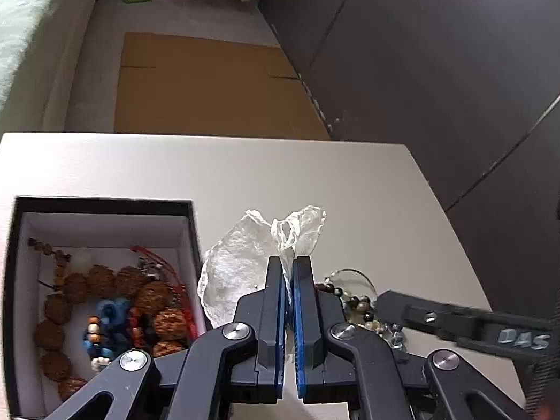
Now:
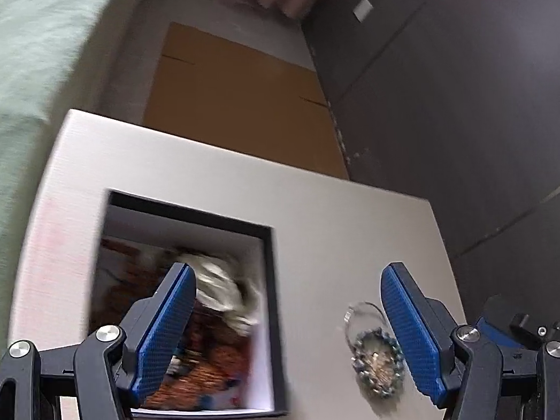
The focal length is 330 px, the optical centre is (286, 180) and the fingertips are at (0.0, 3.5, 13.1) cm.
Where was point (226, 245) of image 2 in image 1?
[160, 232]
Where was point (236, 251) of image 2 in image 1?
[173, 236]
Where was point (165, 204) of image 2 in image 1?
[82, 199]
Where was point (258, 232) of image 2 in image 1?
[182, 209]
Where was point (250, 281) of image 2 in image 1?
[182, 266]
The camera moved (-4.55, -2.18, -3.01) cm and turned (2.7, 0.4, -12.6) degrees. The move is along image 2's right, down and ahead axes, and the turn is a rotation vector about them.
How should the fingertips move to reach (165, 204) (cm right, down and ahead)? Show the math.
In image 1: (82, 199)
Lens distortion: too large to triangulate
Estimated depth ≈ 17.7 cm
Right of the camera ≈ -6.9 cm
Down from the camera ≈ 1.4 cm
Offset = (right, down, depth) - fingertips = (-6.9, 1.4, 17.7) - (0.0, 3.5, 13.1) = (-6.9, -2.1, 4.6) cm
Between the fingers? no
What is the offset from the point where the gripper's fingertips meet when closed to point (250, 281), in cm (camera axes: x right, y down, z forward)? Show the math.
In image 1: (182, 266)
Lens distortion: small
Corrected for the turn = (182, 266) rotated by (-2.7, -0.4, 12.6) degrees = (160, 257)
Disparity in x = 160 - 250 = -90 px
Pixels from centre = 160 - 286 = -126 px
Depth = (focal length * move right - pixels from centre * move ahead) / disparity = (330 * (-4.55) - (-126) * (-3.01)) / (-90) = (-1501.5 - 379.26) / (-90) = -1880.76 / (-90) = 20.9 cm
Right of the camera ≈ -2.4 cm
Down from the camera ≈ 6.6 cm
Offset = (right, down, depth) - fingertips = (-2.4, 6.6, 20.9) - (0.0, 3.5, 13.1) = (-2.4, 3.1, 7.8) cm
Between the fingers? no
